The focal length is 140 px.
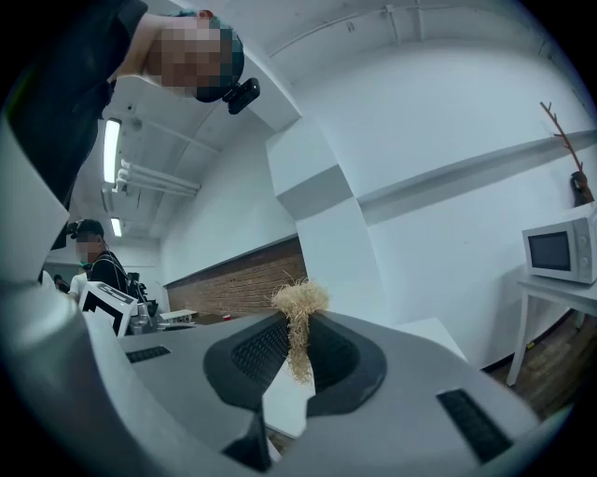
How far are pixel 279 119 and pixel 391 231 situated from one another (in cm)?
100.7

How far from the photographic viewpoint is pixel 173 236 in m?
2.475

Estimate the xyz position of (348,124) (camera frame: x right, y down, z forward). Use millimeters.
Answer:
(338, -785, 783)

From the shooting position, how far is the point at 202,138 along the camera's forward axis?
1.519 m

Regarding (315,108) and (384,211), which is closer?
(384,211)

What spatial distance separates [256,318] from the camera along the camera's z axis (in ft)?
0.268

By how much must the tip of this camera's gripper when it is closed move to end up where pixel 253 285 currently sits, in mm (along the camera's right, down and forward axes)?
(-443, 411, 1199)

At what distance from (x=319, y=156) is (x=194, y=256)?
6.960 ft

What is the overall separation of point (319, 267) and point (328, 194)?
1.363 ft

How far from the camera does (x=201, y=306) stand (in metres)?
1.952

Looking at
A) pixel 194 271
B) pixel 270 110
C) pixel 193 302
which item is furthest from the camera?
pixel 193 302

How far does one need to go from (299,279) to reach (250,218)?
0.678 meters

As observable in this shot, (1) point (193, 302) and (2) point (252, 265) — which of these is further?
(1) point (193, 302)

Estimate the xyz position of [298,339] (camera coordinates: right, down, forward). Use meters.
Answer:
(0.000, 0.077, 0.093)

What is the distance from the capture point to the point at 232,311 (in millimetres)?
1485

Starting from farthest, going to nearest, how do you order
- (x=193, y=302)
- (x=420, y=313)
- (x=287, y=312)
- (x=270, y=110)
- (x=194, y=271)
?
1. (x=193, y=302)
2. (x=194, y=271)
3. (x=270, y=110)
4. (x=420, y=313)
5. (x=287, y=312)

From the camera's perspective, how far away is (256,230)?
1160 millimetres

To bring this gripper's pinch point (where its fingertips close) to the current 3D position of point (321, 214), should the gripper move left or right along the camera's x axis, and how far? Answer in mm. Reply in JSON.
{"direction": "right", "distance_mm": 136}

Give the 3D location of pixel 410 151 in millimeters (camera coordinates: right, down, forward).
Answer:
(622, -485, 587)

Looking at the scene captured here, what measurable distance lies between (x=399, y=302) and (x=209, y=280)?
7.099 feet

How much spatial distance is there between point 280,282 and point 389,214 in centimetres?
94.3

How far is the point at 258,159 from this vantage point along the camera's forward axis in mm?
1246

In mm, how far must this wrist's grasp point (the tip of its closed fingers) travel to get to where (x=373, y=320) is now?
730

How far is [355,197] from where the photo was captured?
72.9 centimetres

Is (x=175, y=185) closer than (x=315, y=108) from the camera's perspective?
No

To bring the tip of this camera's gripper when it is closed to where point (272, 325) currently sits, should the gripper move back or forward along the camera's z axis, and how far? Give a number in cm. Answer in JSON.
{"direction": "back", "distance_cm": 2.9}

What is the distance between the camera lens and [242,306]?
139.6 centimetres
